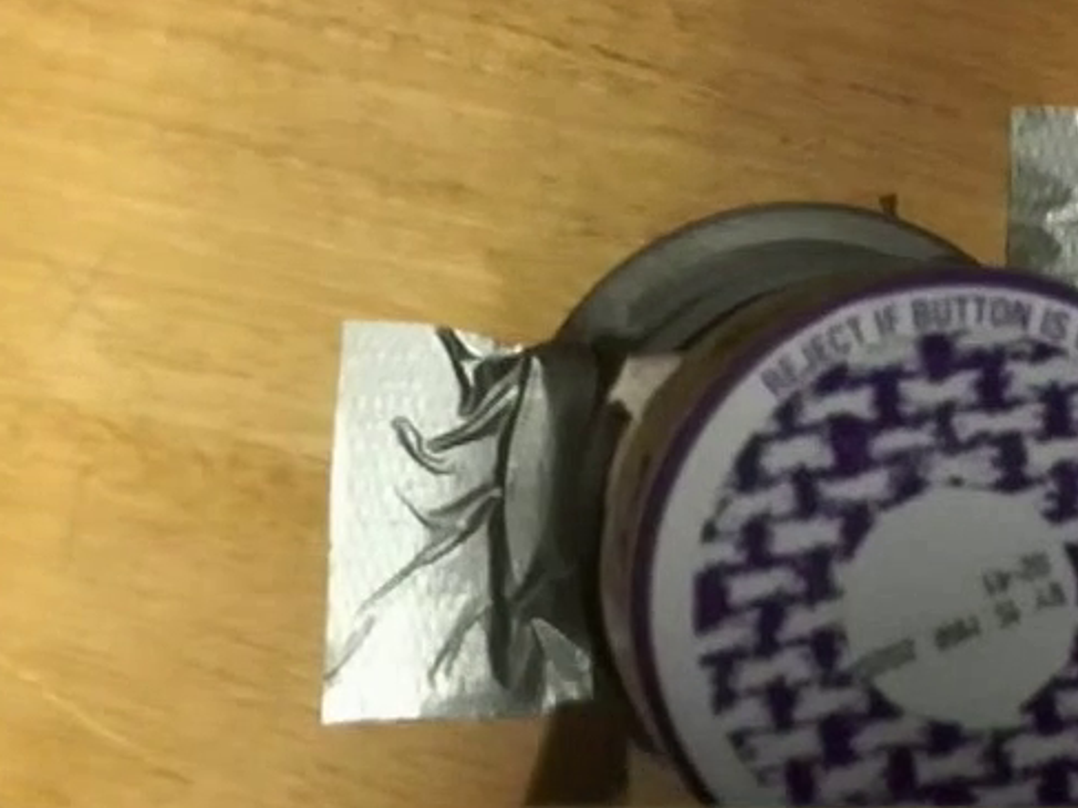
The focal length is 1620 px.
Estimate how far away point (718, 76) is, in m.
0.282
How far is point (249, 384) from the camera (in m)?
0.281
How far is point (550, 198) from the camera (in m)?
0.282
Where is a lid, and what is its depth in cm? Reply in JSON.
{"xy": [952, 558], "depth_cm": 15.2}
